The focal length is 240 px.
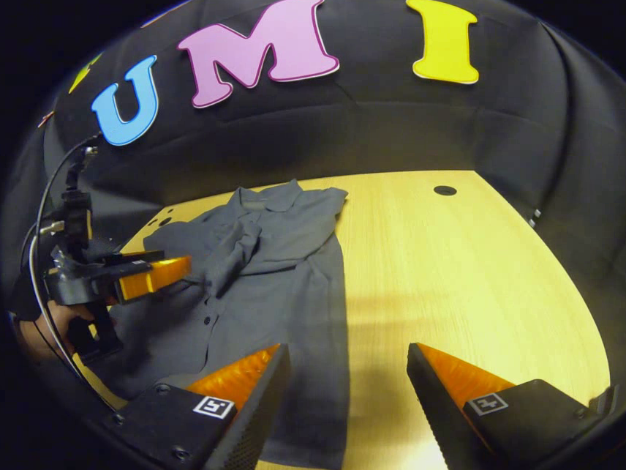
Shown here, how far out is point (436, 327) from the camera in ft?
0.690

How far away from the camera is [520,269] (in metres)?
0.232

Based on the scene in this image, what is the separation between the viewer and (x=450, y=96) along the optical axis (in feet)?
1.252

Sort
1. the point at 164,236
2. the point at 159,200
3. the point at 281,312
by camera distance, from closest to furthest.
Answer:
1. the point at 281,312
2. the point at 164,236
3. the point at 159,200

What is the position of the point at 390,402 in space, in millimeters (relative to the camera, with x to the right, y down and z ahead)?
(65, 175, 155)

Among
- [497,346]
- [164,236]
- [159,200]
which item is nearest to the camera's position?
[497,346]

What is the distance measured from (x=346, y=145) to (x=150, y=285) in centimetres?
52.4

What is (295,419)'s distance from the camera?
0.156 meters

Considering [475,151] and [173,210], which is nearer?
[475,151]

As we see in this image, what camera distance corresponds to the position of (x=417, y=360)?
0.105 metres

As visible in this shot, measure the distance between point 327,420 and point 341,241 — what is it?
0.296 m

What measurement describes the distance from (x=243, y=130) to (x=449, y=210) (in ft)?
1.700

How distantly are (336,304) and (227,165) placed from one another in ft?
1.794

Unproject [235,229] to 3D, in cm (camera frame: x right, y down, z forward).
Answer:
(-12.7, -1.1, 36.7)

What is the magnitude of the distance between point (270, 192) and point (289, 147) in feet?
0.469

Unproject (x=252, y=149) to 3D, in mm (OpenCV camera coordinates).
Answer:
(-165, -255, 573)

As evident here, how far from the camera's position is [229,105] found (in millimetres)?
461

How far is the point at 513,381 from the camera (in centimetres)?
12.0

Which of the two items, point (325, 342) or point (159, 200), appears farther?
point (159, 200)

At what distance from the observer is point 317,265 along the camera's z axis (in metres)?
0.333

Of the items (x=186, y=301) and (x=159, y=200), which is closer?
(x=186, y=301)

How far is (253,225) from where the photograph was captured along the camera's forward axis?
39.2 cm

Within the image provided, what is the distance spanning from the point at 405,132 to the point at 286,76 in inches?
12.49
